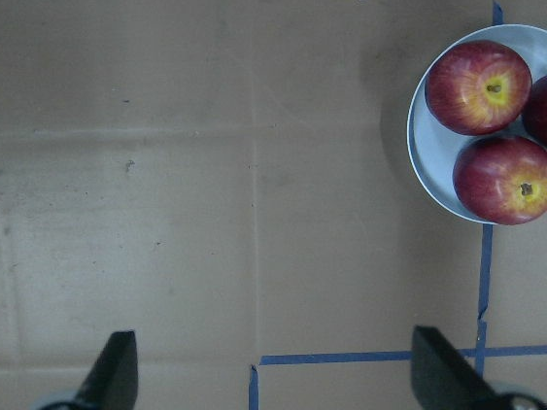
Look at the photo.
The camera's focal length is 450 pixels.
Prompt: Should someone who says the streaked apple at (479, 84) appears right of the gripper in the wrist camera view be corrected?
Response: No.

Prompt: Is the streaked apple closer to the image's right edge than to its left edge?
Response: Yes.

